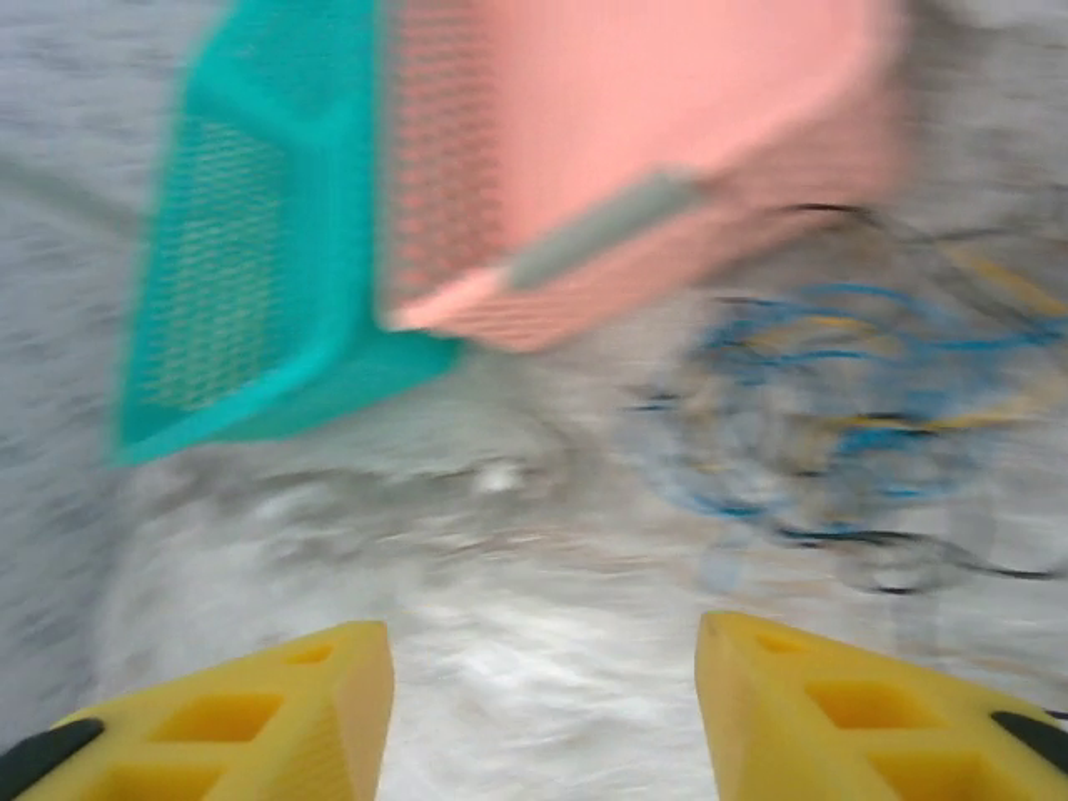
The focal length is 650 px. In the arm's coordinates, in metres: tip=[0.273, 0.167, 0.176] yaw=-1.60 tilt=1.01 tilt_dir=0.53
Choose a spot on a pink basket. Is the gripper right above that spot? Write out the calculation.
Pink basket: at (594, 151)
Spot straight below the gripper: (871, 639)
Gap right in the picture ~ -0.090 m
Gap up in the picture ~ 0.246 m
Picture right, in the arm's axes = (cos(yaw), sin(yaw)) = (cos(-1.60), sin(-1.60)) = (-0.029, -1.000)
Picture up, in the arm's axes = (-sin(yaw), cos(yaw)) = (1.000, -0.029)
Move = gap right * picture right + gap up * picture up = -0.090 * (-0.029, -1.000) + 0.246 * (1.000, -0.029) = (0.249, 0.083) m
Target = tip + move = (0.273, 0.167) + (0.249, 0.083) = (0.522, 0.250) m
Length of the move = sqrt(0.249**2 + 0.083**2) = 0.262 m
Lined up (within 0.02 m)? 0.262 >= 0.02, so no
